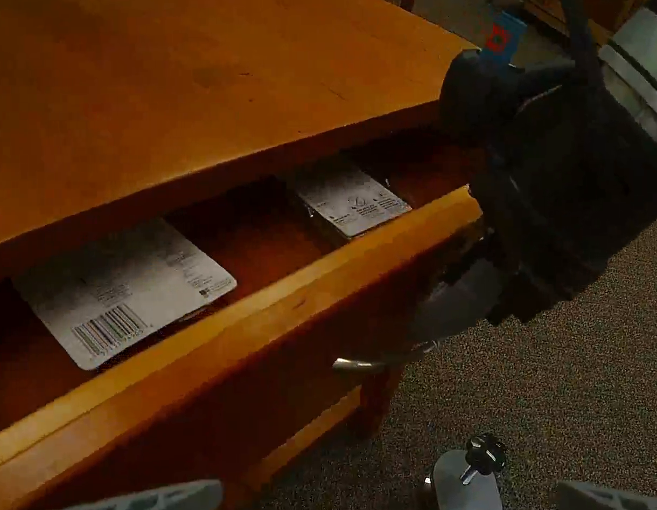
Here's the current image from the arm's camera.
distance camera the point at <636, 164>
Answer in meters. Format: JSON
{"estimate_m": 0.196}

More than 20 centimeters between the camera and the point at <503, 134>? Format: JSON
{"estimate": true}

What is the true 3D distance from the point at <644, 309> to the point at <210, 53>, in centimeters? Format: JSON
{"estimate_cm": 128.2}

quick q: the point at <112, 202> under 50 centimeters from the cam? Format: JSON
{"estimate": true}

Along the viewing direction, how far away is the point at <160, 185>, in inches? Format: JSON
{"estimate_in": 9.9}

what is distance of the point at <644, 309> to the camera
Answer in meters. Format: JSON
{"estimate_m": 1.251}

